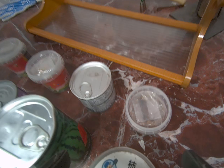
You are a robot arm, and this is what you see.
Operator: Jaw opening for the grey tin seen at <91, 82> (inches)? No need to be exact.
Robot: 3
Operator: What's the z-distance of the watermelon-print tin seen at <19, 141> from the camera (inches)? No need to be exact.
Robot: 5
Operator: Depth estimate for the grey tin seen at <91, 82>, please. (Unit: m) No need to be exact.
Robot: 0.22
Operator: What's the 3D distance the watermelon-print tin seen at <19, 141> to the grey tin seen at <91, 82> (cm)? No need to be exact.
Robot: 12
